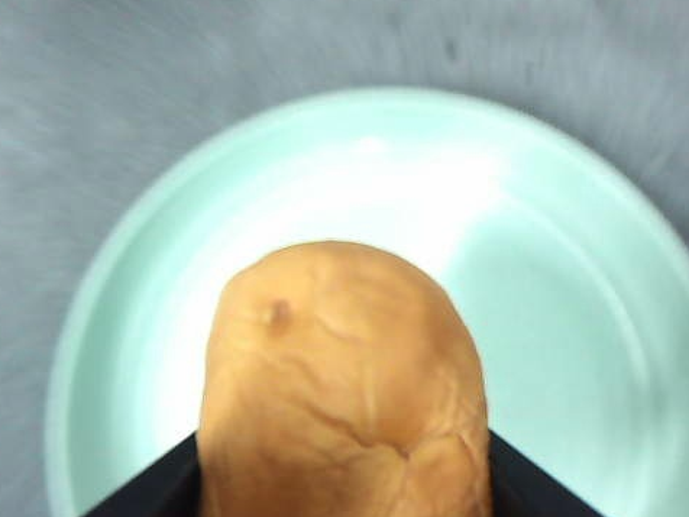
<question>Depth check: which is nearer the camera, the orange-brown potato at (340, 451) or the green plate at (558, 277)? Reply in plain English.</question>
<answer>The orange-brown potato at (340, 451) and the green plate at (558, 277) differ in depth, and the closer of them is the orange-brown potato.</answer>
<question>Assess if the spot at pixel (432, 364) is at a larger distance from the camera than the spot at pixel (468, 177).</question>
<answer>nope</answer>
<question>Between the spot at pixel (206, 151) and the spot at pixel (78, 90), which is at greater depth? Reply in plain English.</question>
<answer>Of the two, the spot at pixel (206, 151) and the spot at pixel (78, 90), the farther is the spot at pixel (78, 90).</answer>
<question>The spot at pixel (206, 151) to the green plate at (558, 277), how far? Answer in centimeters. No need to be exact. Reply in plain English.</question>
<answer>A string stretched from the spot at pixel (206, 151) to the green plate at (558, 277) would measure 12 cm.</answer>
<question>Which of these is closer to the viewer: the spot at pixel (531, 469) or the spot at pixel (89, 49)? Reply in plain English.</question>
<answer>The spot at pixel (531, 469) and the spot at pixel (89, 49) differ in depth, and the closer of them is the spot at pixel (531, 469).</answer>
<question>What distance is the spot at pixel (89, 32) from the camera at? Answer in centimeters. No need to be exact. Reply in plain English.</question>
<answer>The spot at pixel (89, 32) appears at a camera distance of 26 cm.</answer>
